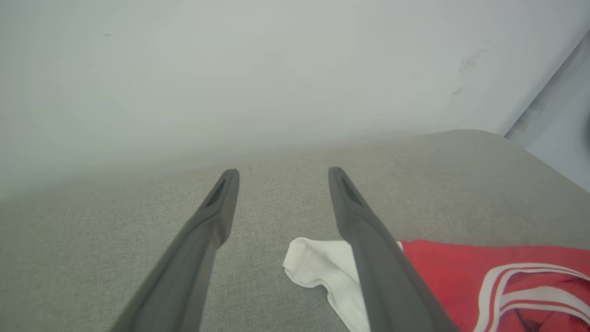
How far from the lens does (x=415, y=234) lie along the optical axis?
0.931 feet

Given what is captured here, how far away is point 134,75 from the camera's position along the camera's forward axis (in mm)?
380

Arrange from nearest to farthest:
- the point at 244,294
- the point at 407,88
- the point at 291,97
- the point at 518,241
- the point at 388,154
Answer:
the point at 244,294
the point at 518,241
the point at 388,154
the point at 291,97
the point at 407,88

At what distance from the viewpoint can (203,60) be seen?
400 mm

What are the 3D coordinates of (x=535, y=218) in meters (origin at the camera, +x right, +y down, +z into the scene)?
(0.374, 0.093, 0.329)

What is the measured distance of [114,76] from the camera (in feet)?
1.215

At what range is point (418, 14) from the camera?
1.540ft

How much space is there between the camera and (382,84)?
553 mm

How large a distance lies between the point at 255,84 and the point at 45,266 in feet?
1.301

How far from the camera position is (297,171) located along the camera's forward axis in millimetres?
364

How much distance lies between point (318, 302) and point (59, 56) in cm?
50.1

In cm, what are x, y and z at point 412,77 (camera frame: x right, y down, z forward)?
(30.3, -20.6, 56.9)

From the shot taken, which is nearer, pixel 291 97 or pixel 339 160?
pixel 339 160

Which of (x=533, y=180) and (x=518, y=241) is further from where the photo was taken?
(x=533, y=180)

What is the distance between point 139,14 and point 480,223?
23.10 inches

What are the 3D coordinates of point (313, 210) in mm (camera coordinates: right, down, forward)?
(26, 69, 302)

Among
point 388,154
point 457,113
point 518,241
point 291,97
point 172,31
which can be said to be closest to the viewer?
point 518,241

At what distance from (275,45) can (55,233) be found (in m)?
0.424

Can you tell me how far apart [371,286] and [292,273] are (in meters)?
0.188

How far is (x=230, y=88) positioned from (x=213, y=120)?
0.078 metres

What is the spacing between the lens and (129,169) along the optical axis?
19.13 inches

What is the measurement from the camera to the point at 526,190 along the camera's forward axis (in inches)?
15.10

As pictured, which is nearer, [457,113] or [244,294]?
[244,294]
